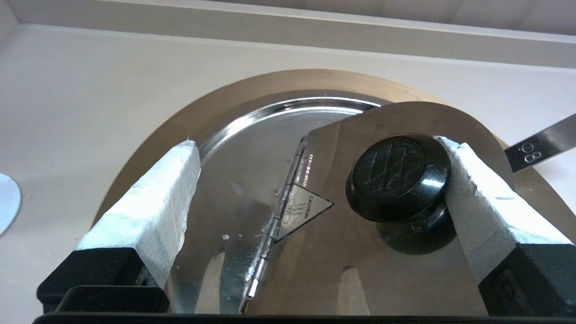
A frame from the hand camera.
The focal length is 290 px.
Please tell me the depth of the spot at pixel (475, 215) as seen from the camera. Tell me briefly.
Maybe 3.5 inches.

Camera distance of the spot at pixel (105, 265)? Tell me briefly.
It's 2.7 inches away.

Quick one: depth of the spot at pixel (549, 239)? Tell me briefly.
The depth is 2.9 inches.

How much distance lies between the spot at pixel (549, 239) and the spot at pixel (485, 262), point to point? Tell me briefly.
About 0.7 inches, straight-line.

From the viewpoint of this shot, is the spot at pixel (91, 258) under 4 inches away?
Yes

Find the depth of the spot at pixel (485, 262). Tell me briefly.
It's about 3.3 inches away.

